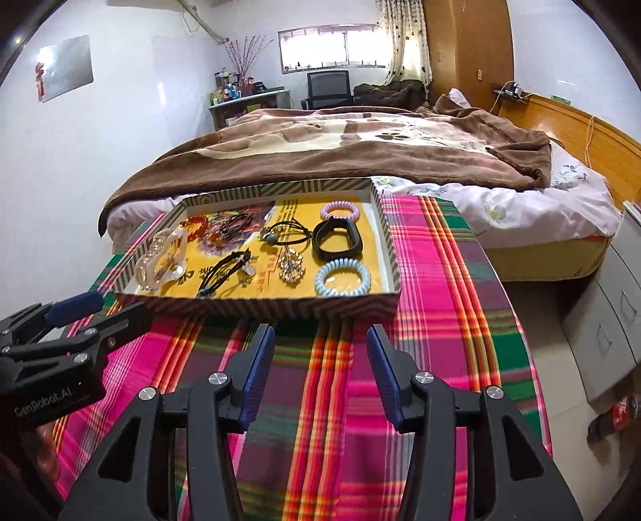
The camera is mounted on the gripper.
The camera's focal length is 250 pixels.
The z-distance from the camera to point <281, 425> is 15 centimetres.
Point <218, 118> sits 205 centimetres from the camera.
In this image, the depth of point <130, 357> is roughly 19 centimetres.
